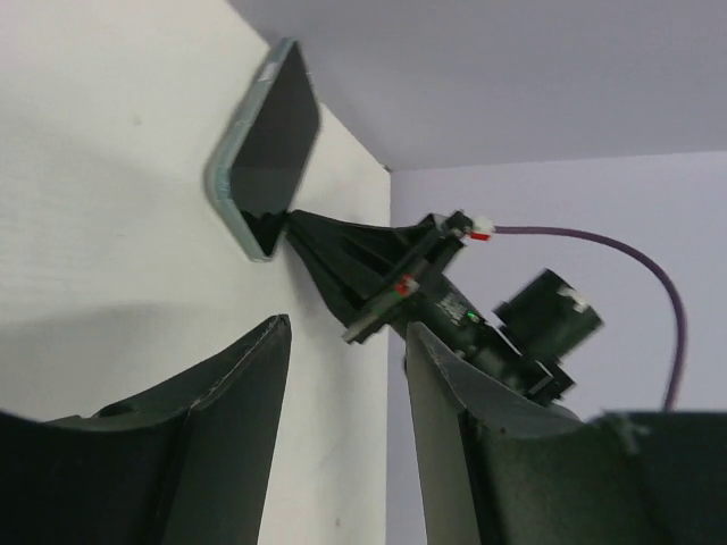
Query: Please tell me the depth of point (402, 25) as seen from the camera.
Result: 30.0 centimetres
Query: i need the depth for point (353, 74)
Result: 36.9 centimetres
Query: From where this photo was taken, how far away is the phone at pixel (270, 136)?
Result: 27.6 centimetres
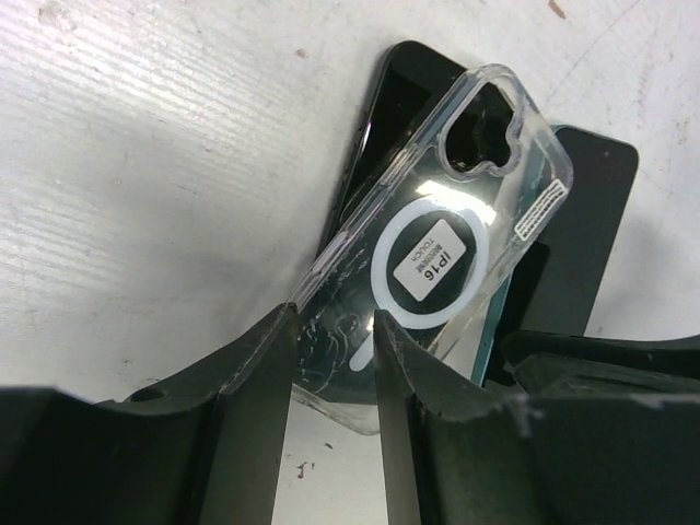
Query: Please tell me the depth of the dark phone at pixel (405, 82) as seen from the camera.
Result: 16.3 centimetres
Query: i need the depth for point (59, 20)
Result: 12.0 centimetres
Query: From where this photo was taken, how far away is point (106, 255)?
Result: 14.0 centimetres
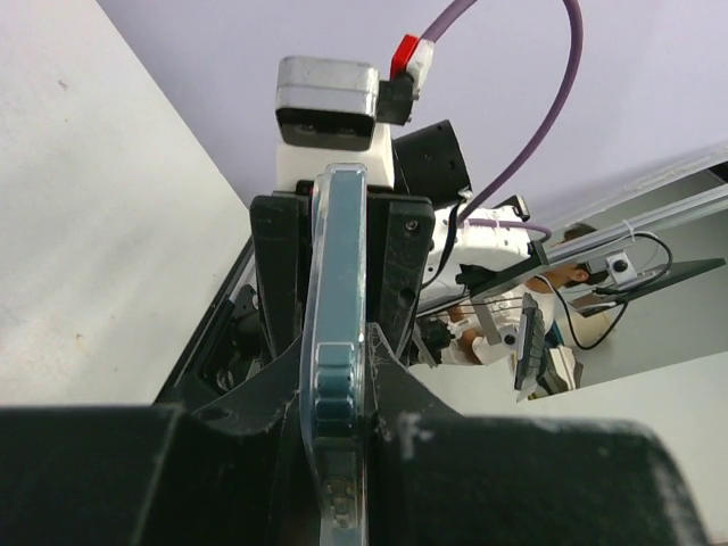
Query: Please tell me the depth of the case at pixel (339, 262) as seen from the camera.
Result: 9.6 centimetres
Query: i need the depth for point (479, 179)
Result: 84.0 centimetres
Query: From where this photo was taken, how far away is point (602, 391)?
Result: 240.5 centimetres
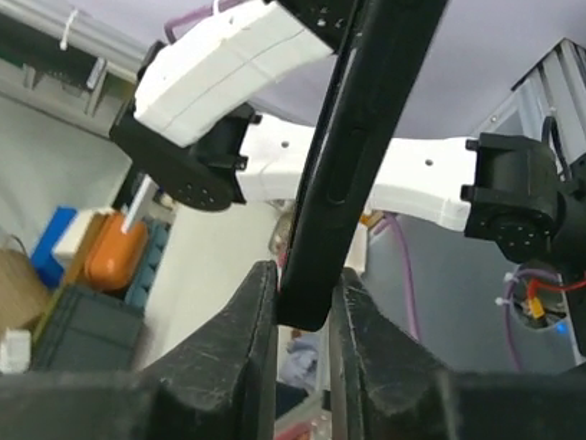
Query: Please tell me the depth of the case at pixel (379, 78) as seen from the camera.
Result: 10.5 centimetres
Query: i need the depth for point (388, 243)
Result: 88.2 centimetres
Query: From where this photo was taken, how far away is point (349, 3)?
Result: 28.3 centimetres
